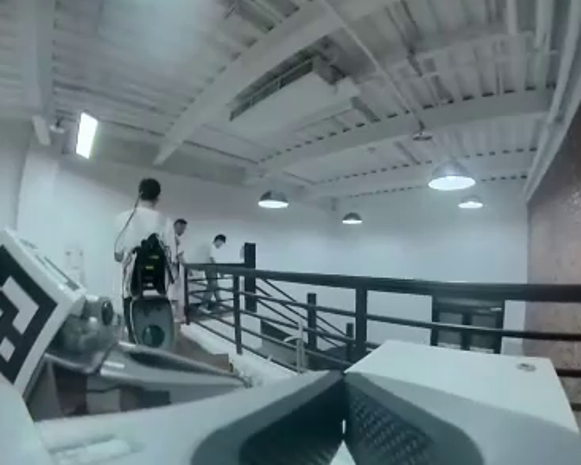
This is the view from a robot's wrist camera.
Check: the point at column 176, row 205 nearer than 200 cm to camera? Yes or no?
No.
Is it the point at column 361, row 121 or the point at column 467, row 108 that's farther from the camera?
point at column 361, row 121
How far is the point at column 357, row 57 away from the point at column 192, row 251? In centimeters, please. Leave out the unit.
438
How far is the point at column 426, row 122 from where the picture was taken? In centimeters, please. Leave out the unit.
266
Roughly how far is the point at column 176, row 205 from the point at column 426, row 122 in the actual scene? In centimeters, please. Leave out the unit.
454
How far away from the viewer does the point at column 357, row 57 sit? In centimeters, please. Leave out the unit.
205
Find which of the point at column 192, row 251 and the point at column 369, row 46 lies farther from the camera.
point at column 192, row 251
